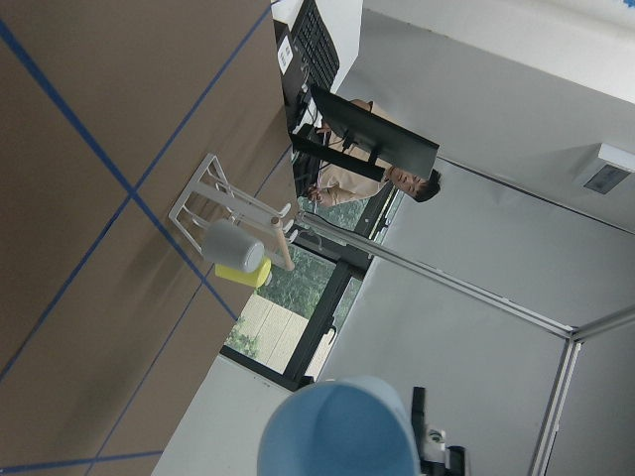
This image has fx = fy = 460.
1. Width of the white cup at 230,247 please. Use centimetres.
6.3 cm.
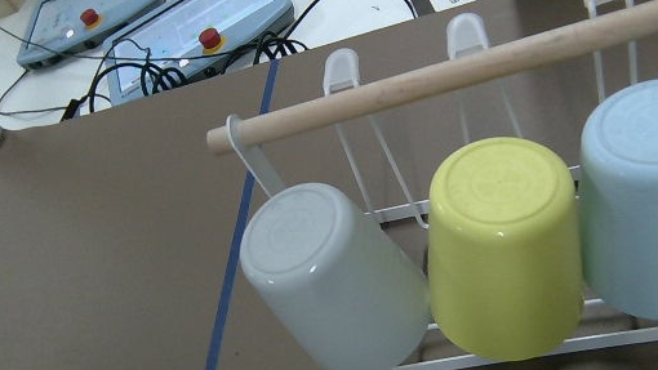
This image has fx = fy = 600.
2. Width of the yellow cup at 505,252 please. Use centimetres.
6.2 cm.
